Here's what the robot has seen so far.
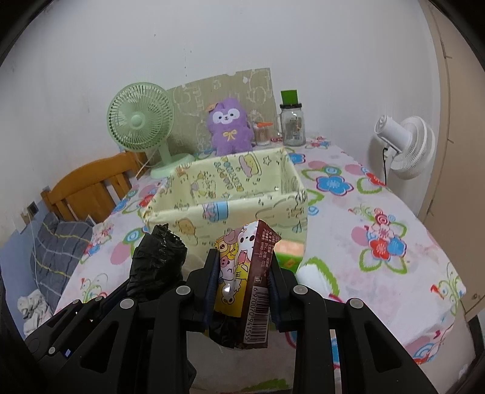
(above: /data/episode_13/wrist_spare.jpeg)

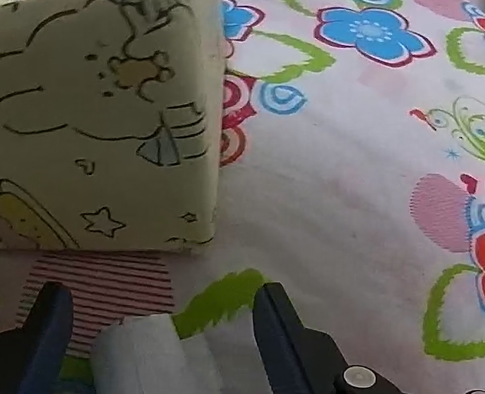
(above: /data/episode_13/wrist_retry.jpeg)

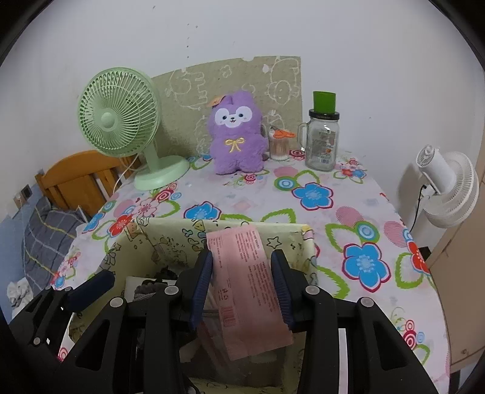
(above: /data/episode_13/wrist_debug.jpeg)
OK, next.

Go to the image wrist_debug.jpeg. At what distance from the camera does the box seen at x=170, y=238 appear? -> That's 198mm.
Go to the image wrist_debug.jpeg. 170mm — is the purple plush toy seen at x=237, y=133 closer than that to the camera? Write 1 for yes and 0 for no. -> 0
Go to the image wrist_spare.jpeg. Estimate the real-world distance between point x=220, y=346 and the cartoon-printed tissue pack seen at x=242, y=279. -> Close to 136mm.
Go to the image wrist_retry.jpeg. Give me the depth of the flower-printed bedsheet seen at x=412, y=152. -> I'd estimate 193mm.
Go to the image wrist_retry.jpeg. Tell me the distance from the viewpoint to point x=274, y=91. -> That's 224mm.
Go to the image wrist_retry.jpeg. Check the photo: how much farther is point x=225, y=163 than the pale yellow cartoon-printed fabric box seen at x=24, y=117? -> Roughly 87mm farther from the camera.
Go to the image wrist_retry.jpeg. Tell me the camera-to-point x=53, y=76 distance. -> Roughly 95mm.
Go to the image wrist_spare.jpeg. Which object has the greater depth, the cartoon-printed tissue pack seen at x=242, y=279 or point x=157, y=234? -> Point x=157, y=234 is the more distant one.
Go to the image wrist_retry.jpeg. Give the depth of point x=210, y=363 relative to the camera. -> 131mm, roughly.
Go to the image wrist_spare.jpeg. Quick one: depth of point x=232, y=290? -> Somewhere near 94mm.
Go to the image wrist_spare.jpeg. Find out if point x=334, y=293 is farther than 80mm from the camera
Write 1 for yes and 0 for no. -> 1
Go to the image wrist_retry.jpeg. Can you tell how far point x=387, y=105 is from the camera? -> 217mm or so.
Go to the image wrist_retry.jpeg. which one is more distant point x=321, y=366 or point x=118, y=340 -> Point x=118, y=340 is the more distant one.
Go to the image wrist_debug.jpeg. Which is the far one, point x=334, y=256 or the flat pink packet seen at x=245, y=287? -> point x=334, y=256
